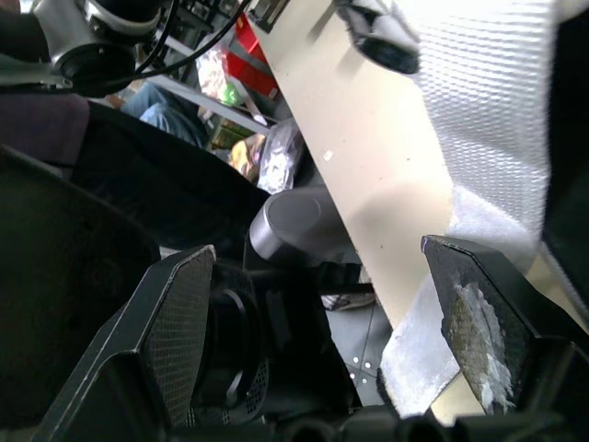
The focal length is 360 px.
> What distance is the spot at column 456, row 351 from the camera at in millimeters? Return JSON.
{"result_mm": 86}
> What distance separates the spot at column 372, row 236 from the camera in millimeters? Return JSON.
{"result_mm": 155}
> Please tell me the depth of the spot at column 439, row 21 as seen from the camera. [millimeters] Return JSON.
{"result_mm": 65}
